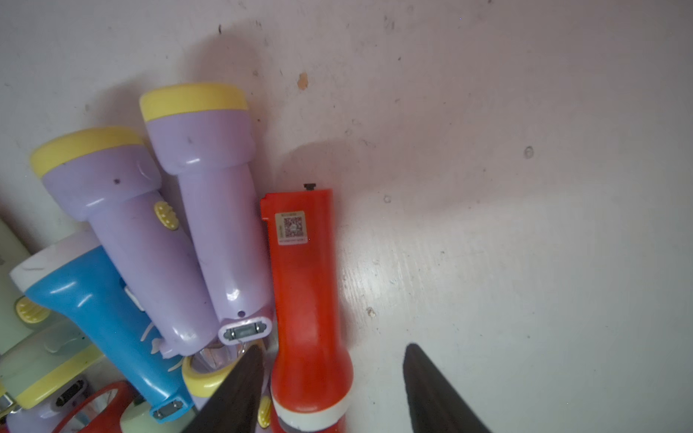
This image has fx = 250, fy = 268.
Can you tell me which is farther away, the bare table at 528,225 or the red flashlight at 303,287?
The bare table
Can you tell if the lilac flashlight at 218,225 is more than 5cm away from the camera? True or false?
True
In this picture, how far from the camera is the spot at pixel 120,220? Round it.
12cm
Which lies at the greater depth: the spot at pixel 545,130 or the spot at pixel 216,165?
The spot at pixel 545,130
